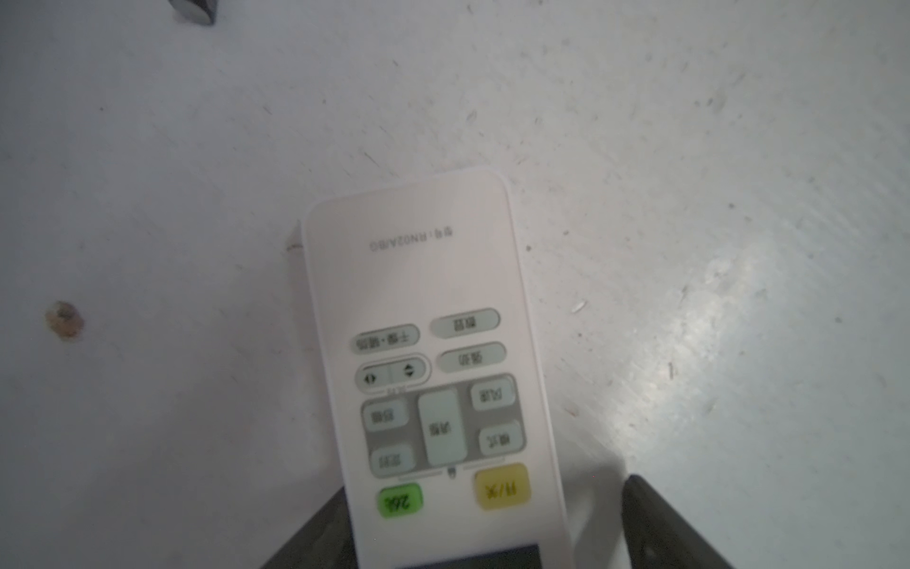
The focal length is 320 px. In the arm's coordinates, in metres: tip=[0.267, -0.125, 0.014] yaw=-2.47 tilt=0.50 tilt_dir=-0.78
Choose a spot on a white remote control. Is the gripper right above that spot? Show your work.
White remote control: at (443, 431)
Spot straight below the gripper: (489, 496)
Offset right in the picture: about -0.011 m
Offset up in the picture: about 0.022 m
Picture right, in the arm's axes = (cos(yaw), sin(yaw)) = (cos(-2.47), sin(-2.47)) = (-0.783, -0.622)
Picture up, in the arm's axes = (-sin(yaw), cos(yaw)) = (0.622, -0.783)
Move = offset right * picture right + offset up * picture up = -0.011 * (-0.783, -0.622) + 0.022 * (0.622, -0.783) = (0.022, -0.010) m
Target = tip + move = (0.267, -0.125) + (0.022, -0.010) = (0.289, -0.135) m
Distance to move = sqrt(0.022^2 + (-0.010)^2) = 0.024 m
Lined up (within 0.02 m)? 0.024 >= 0.02, so no
